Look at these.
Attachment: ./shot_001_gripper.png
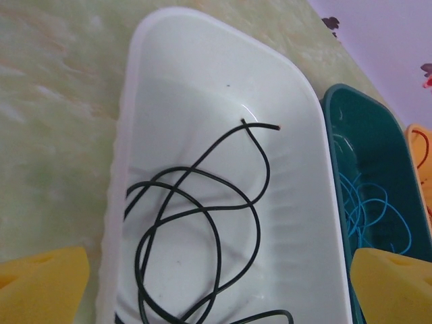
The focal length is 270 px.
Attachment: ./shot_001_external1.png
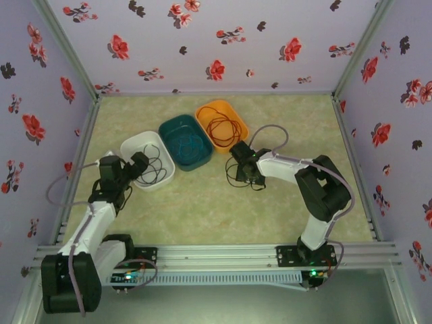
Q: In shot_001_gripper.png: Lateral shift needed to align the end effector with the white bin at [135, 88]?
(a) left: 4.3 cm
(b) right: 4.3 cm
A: (a) left: 4.3 cm
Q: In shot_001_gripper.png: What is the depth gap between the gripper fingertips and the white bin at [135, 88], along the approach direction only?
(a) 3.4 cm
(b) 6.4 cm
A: (b) 6.4 cm
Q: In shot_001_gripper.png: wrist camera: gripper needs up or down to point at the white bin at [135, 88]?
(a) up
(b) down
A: (a) up
